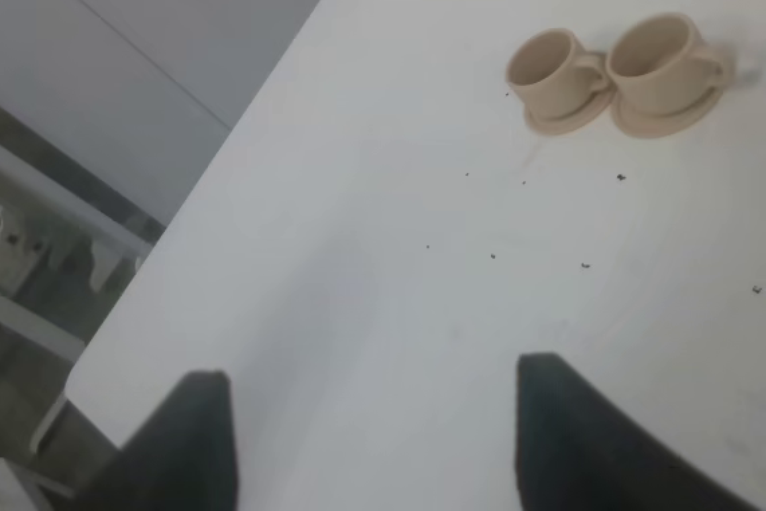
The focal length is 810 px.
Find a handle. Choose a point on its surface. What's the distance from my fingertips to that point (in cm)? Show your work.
Where the fingertips would meet: at (356, 393), depth ≈ 12.0 cm
Handle: at (717, 58), depth ≈ 48.5 cm
Forward = object depth − fingertip depth = 48.5 − 12.0 = 36.5 cm
Right of the fingertips ≈ 21.9 cm
Down from the fingertips ≈ -10.7 cm
Straight-line distance = √(forward² + right² + down²) = √(36.5² + 21.9² + (-10.7)²) = 43.9 cm
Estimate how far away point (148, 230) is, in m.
2.462
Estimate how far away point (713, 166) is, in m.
0.481
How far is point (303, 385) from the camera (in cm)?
61.5
